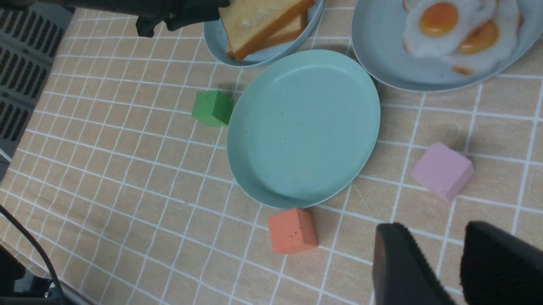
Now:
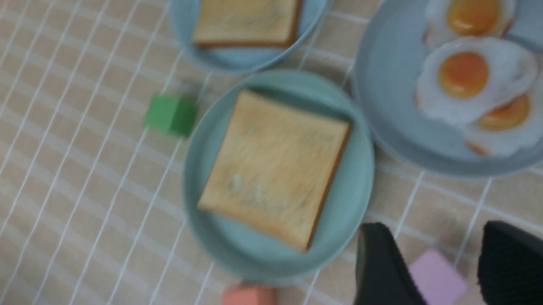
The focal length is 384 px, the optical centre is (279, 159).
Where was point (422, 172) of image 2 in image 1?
[422, 100]
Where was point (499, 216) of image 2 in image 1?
[491, 117]
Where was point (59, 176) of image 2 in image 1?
[125, 181]
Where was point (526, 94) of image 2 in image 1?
[491, 20]
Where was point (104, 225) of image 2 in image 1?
[165, 210]
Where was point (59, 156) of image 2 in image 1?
[125, 166]
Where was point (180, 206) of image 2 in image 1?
[227, 179]
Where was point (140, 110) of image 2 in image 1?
[188, 115]
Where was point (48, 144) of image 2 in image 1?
[115, 159]
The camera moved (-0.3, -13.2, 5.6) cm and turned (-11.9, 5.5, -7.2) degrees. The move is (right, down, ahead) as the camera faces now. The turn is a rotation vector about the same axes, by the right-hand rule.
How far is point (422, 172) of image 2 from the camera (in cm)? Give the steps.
In image 1: (422, 100)
Lens distortion: small
Without the rotation = (422, 100) rotated by (11.9, -5.5, 7.2) degrees = (399, 35)
Shift in y = 35 - 172 = -137 px
Pixels from centre = 35 - 159 = -124 px
Depth = (focal length × move down - pixels from centre × move ahead) / shift = (384 × (-13.2) - (-124) × 5.6) / (-137) = (-5068.8 - (-694.4)) / (-137) = -4374.4 / (-137) = 31.9 cm
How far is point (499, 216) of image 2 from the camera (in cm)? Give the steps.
In image 1: (491, 117)
Lens distortion: small
Without the rotation = (491, 117) rotated by (11.9, -5.5, 7.2) degrees = (460, 62)
Shift in y = 62 - 216 = -154 px
Pixels from centre = 62 - 159 = -97 px
Depth = (focal length × move down - pixels from centre × move ahead) / shift = (384 × (-13.2) - (-97) × 5.6) / (-154) = (-5068.8 - (-543.2)) / (-154) = -4525.6 / (-154) = 29.4 cm
